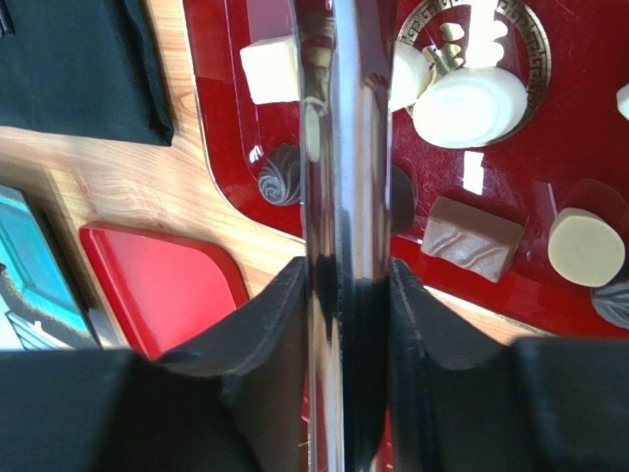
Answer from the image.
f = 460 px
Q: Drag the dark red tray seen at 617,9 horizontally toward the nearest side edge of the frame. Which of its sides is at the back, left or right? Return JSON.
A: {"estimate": "left"}
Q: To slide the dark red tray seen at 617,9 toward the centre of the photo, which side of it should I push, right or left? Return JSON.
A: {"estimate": "right"}
